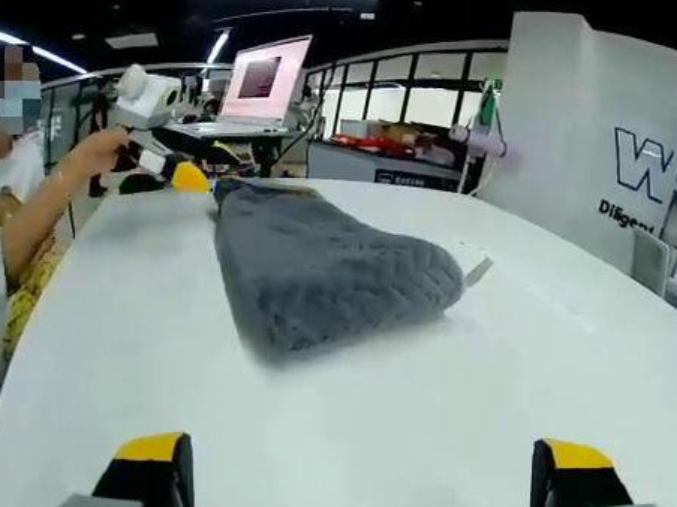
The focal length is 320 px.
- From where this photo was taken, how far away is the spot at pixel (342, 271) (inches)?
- 8.9 in
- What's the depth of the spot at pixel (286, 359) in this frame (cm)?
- 20.5 cm
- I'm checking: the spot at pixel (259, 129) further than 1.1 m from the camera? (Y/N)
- N
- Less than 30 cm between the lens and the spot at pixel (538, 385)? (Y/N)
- Y
